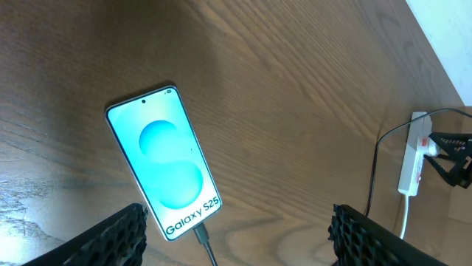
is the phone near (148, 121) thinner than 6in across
yes
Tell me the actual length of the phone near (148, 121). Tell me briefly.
In real life, the phone near (148, 121) is about 14.4cm long.
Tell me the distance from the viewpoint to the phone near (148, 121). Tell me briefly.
The camera is separated from the phone near (148, 121) by 22.3cm.
